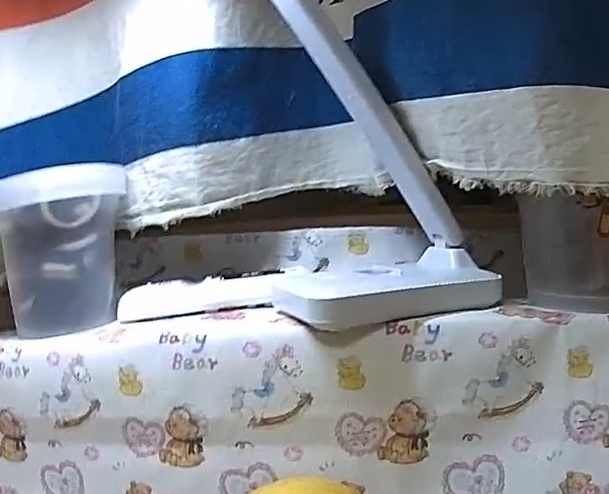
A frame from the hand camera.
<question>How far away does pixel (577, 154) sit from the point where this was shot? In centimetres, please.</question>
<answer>25.0</answer>
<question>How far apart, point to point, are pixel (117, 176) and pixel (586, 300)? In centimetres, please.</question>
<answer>31.6</answer>
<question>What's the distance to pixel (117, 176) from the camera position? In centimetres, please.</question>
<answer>37.2</answer>
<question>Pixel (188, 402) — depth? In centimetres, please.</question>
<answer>31.4</answer>
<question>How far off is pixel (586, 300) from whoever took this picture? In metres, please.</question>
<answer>0.306</answer>
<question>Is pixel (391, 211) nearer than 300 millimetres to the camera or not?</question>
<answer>Nope.</answer>
